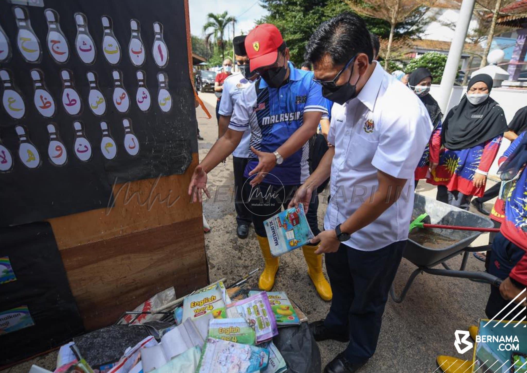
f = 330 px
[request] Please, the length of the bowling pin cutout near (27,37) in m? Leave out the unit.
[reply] 0.22
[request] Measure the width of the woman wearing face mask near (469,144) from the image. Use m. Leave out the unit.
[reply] 0.48
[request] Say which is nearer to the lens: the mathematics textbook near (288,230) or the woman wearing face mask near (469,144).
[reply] mathematics textbook
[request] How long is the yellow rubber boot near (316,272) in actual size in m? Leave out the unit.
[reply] 0.38
